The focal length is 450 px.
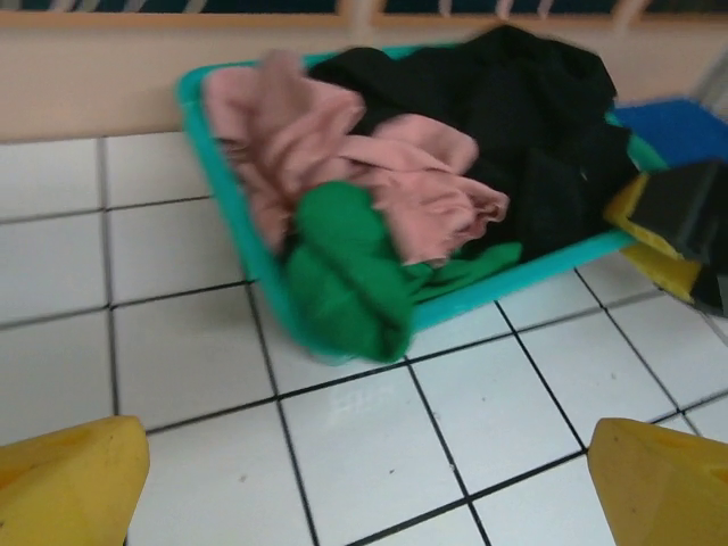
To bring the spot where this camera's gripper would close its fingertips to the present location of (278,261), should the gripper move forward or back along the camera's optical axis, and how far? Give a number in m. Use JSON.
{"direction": "forward", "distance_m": 0.145}

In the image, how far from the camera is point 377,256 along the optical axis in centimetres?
22.7

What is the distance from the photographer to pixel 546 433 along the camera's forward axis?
1.058 feet

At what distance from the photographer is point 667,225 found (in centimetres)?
26.5

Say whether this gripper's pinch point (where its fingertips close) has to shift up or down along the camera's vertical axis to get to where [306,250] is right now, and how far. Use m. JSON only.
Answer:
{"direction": "up", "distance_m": 0.046}

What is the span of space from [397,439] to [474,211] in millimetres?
159

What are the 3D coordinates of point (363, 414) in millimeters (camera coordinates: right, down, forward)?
(1, 95, 309)

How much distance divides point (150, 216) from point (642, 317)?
0.44 m

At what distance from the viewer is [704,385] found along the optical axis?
1.221 feet

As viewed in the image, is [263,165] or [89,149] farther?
[89,149]

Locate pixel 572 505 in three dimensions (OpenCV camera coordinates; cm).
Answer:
(14.0, 15.2, 29.5)

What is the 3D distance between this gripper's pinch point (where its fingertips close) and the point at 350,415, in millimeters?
222

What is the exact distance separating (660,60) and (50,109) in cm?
75.0

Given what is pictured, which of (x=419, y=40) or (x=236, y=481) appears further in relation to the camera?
(x=419, y=40)

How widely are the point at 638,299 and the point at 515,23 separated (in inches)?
12.76

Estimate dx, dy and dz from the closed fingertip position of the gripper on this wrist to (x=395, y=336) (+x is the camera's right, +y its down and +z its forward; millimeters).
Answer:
(14, -7, 109)

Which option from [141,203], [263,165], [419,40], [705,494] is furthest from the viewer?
[419,40]

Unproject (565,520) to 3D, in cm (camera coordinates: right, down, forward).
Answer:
(13.2, 15.9, 28.9)

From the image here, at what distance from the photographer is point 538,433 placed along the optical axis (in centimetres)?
32.2

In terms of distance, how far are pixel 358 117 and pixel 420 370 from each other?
184mm

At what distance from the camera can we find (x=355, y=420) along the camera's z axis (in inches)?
12.03

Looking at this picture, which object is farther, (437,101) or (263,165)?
(437,101)

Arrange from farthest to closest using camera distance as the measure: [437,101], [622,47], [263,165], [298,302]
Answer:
[622,47] → [437,101] → [263,165] → [298,302]

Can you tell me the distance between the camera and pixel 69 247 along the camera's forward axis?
348mm

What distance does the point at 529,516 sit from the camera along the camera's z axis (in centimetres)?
28.6

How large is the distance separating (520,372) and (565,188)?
144 mm

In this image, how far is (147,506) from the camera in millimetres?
255
